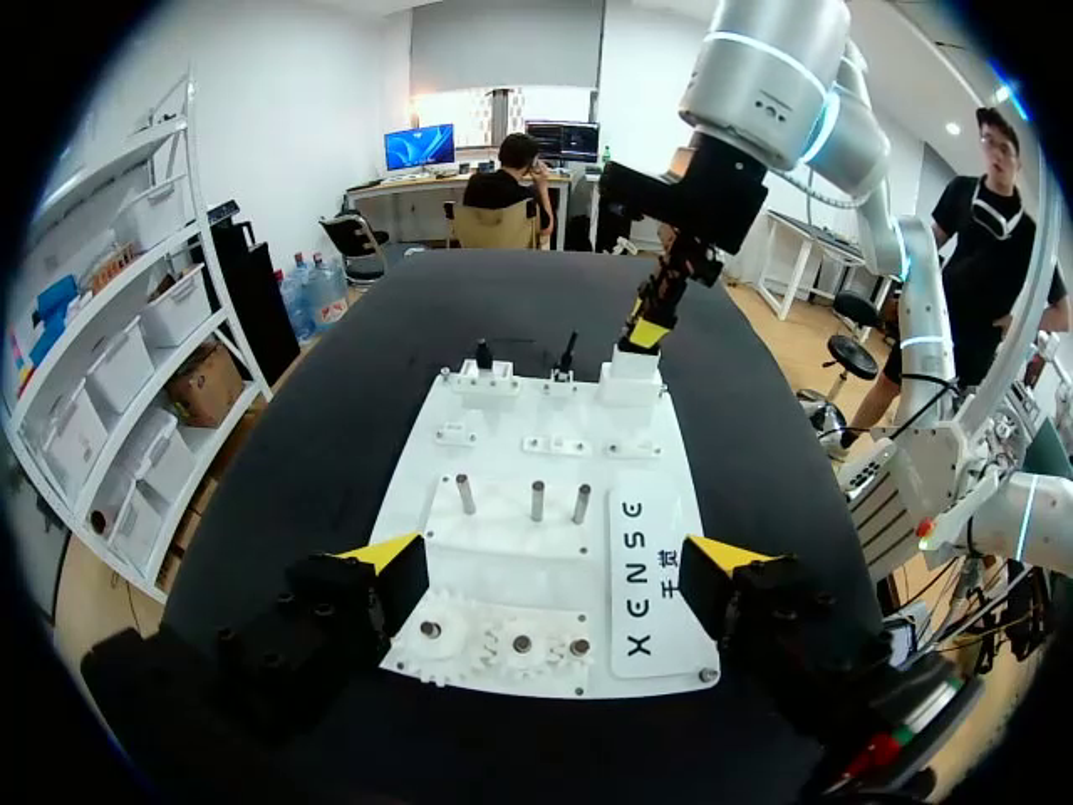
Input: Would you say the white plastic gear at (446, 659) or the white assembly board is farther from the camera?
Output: white assembly board
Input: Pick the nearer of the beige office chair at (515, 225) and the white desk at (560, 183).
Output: beige office chair
